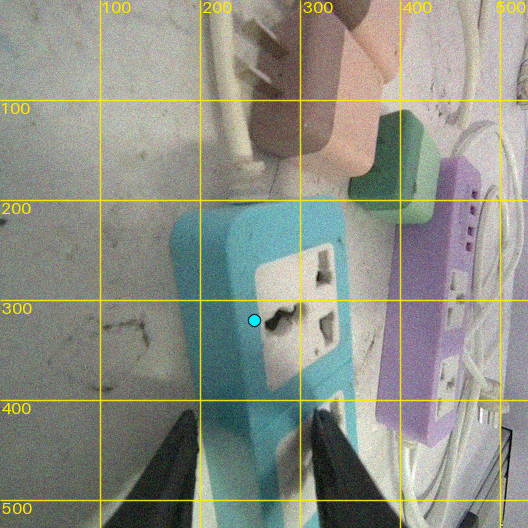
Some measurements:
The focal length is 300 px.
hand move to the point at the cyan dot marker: 0.0 centimetres to the left, 4.0 centimetres up and 0.1 centimetres forward
